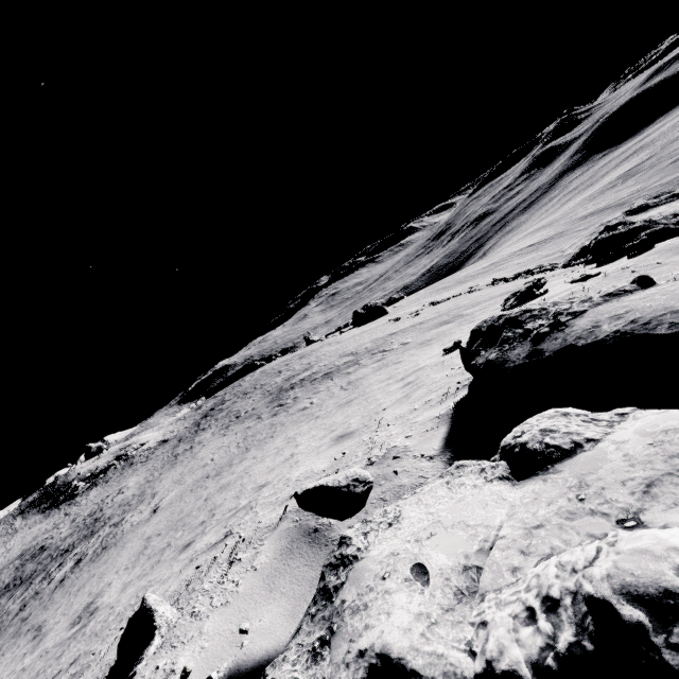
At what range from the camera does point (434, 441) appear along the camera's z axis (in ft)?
11.2

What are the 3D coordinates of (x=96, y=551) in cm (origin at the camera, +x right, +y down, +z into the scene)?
(-1143, 994, 1594)

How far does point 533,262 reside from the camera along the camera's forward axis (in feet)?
122

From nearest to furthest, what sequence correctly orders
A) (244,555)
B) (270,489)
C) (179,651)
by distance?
(179,651) → (244,555) → (270,489)

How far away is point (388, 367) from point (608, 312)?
12.0m

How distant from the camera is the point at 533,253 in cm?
4347

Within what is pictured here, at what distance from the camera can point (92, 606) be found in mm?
8391

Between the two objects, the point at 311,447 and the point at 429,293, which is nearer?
the point at 311,447

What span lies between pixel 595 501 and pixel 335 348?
3115 cm

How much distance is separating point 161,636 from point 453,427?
309 centimetres

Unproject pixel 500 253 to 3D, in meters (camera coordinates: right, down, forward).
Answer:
(29.13, -15.67, 61.53)

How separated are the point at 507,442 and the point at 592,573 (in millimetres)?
895

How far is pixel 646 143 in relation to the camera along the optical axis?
7650 centimetres

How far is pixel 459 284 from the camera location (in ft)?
151

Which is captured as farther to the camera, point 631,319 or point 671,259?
point 671,259

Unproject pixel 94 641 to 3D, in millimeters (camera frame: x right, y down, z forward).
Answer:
(-3368, 4157, 4676)

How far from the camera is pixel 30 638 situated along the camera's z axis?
9.47 m

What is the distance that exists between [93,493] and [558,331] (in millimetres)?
56535

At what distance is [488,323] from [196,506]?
1129cm

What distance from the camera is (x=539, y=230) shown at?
6231 cm

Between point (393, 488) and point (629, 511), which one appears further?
point (393, 488)

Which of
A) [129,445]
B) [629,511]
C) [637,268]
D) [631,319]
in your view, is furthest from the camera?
[129,445]

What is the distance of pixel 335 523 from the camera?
3047 mm
